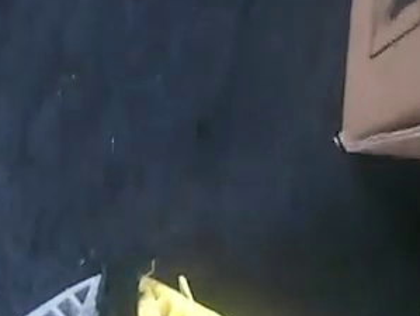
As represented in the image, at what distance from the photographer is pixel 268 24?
0.471 feet

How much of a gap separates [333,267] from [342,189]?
0.055ft

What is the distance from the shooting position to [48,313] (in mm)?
113

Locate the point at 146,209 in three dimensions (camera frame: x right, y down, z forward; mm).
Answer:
(-13, 11, 136)

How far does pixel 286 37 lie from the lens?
14.4 cm

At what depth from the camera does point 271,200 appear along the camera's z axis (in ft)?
0.457

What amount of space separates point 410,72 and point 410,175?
3.8cm

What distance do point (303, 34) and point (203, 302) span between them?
62 millimetres

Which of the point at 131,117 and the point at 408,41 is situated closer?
the point at 408,41

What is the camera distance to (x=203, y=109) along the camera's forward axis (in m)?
0.140

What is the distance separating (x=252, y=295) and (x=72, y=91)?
58 mm

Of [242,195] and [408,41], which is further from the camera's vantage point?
[242,195]

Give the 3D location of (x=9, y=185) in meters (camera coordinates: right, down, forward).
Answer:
(-0.042, 0.006, 0.133)

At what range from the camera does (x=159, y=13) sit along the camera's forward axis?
0.141 metres

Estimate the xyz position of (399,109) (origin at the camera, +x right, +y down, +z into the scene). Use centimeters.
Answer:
(3.3, -0.8, 11.4)

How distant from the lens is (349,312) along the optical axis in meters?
0.138

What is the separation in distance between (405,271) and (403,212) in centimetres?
1.3

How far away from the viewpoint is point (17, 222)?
0.132 m

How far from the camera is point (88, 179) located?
13.5 cm
